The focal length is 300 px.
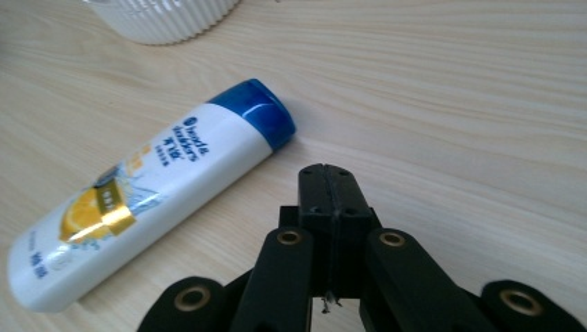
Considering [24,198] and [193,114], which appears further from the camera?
[24,198]

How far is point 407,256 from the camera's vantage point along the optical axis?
6.5 centimetres

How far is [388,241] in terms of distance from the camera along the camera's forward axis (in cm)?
7.3

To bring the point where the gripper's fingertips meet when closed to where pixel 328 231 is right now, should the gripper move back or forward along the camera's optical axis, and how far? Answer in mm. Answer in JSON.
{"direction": "back", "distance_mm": 35}

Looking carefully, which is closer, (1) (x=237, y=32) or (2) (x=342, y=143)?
(2) (x=342, y=143)

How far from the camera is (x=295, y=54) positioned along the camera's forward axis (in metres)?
0.225

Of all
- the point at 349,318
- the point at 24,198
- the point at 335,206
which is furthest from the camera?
the point at 24,198

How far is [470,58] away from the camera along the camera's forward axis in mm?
188

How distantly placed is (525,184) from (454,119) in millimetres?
49

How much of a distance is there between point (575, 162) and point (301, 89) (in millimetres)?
156

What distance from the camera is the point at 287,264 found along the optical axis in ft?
0.205

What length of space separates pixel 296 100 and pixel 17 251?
179 millimetres

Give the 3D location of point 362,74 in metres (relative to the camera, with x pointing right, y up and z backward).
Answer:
(0.047, 0.063, -0.203)

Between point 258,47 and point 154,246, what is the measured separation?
165 mm

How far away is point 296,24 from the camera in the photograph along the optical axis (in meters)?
0.240

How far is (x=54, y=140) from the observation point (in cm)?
24.8

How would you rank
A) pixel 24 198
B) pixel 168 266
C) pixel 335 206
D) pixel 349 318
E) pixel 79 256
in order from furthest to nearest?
pixel 24 198 > pixel 168 266 > pixel 79 256 > pixel 349 318 > pixel 335 206

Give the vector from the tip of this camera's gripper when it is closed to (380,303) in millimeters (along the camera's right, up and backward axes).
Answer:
(11, -23, 45)

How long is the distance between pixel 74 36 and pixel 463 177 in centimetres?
38.5

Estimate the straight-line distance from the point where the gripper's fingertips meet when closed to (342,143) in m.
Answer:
0.077

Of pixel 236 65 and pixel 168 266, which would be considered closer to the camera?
pixel 168 266

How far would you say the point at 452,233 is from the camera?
0.479 ft

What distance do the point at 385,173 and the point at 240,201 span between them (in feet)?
0.283

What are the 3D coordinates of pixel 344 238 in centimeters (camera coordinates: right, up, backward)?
(1.3, -1.8, -7.6)

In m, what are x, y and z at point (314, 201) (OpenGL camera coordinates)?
(0.006, -0.010, -0.083)

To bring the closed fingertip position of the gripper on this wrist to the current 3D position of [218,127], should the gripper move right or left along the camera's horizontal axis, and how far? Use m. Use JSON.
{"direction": "left", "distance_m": 0.049}

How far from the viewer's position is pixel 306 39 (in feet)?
0.755
